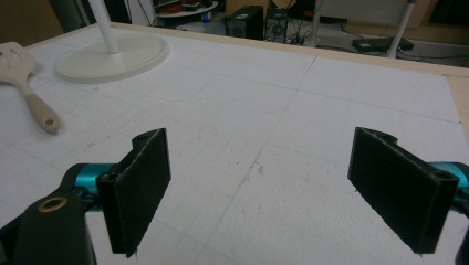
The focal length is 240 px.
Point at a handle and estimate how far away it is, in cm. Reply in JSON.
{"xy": [45, 118], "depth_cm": 29.7}
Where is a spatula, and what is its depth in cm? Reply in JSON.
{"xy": [17, 60], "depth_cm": 44.9}
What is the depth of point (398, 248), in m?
0.18
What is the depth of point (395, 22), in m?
1.63
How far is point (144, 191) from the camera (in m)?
0.08
